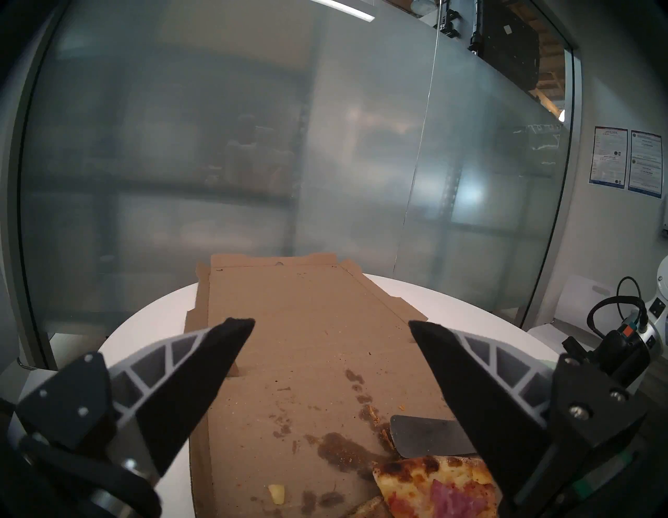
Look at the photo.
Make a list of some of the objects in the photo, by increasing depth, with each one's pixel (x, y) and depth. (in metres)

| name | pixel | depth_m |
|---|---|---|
| pizza slice | [428, 486] | 0.188 |
| black spatula | [412, 436] | 0.277 |
| open cardboard pizza box | [327, 360] | 0.401 |
| white chair | [579, 294] | 1.346 |

